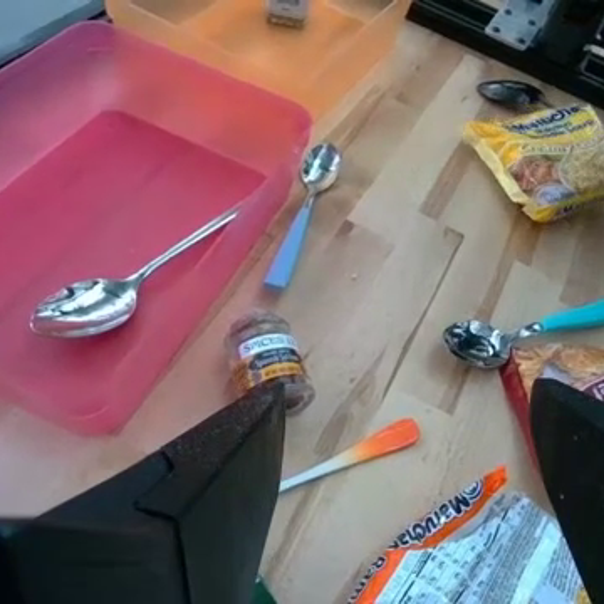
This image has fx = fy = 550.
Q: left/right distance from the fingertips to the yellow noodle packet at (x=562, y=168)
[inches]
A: 6 inches right
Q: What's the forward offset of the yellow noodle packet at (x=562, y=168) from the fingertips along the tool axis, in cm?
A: 38 centimetres
